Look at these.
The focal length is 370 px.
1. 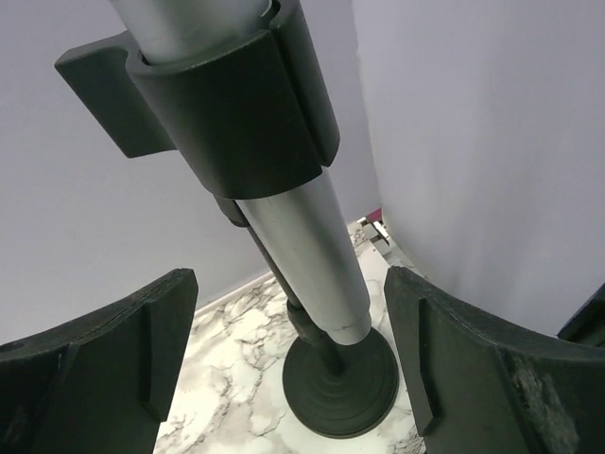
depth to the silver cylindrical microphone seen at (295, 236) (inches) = 5.1
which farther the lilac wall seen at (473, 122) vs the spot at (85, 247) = spot at (85, 247)
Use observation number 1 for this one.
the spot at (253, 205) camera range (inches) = 4.7
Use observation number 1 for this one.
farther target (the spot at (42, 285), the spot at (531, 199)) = spot at (42, 285)
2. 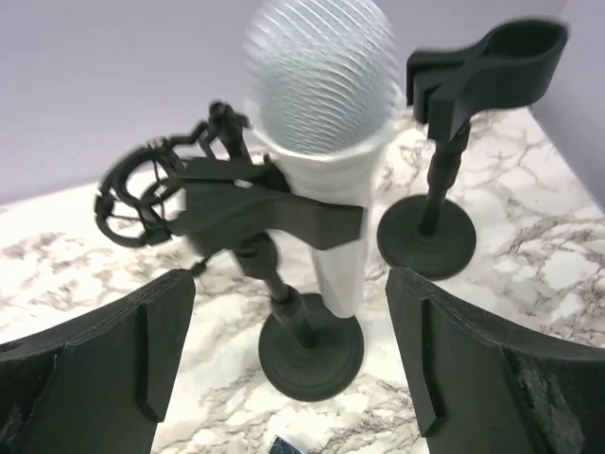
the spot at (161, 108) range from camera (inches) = 18.8
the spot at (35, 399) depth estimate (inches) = 2.5
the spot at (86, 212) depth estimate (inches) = 21.0
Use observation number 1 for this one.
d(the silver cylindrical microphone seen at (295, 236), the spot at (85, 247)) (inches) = 11.2
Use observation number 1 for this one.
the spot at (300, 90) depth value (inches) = 3.5
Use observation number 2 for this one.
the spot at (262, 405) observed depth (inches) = 14.5
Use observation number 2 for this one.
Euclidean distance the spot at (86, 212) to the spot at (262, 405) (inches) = 14.8
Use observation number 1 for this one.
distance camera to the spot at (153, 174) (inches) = 12.5
